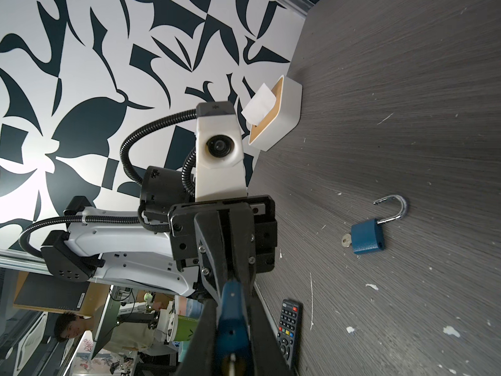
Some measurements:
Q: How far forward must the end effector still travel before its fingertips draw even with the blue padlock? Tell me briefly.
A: 14.7 cm more.
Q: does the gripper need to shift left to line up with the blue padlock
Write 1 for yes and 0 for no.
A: 0
